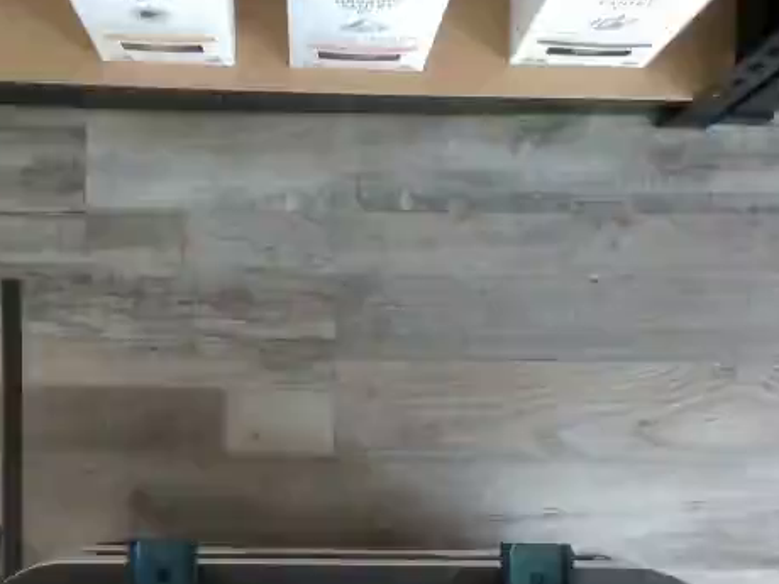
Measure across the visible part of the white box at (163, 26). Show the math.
Real size ~ 12.3 cm
Opposite edges: (85, 26), (234, 26)
Size in the image = 234 - 85 = 149 px
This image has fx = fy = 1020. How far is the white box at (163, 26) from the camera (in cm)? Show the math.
Depth = focal length * real size / size in the image = 1020 * 12.3 / 149 = 84.2 cm
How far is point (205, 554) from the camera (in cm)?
67.0
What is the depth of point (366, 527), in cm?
99.0
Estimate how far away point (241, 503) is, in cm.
99.3
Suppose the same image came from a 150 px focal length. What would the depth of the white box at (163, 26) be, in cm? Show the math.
Depth = focal length * real size / size in the image = 150 * 12.3 / 149 = 12.4 cm
